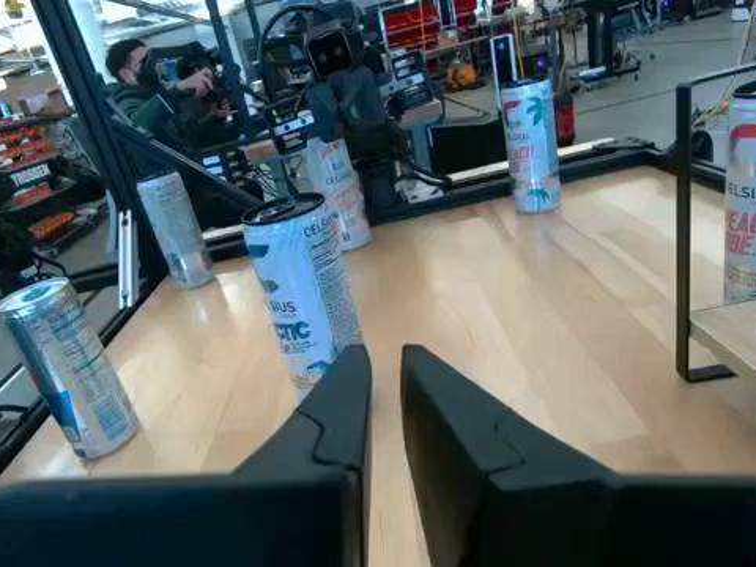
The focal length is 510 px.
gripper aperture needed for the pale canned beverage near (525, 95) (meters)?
0.055 meters
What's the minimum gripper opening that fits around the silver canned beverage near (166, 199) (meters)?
0.055 meters
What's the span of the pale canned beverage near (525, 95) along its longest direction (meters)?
0.155 meters
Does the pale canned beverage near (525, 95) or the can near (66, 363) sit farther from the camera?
The pale canned beverage
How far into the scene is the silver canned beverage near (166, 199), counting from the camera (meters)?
0.648 meters
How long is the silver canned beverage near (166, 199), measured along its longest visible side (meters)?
0.149 meters
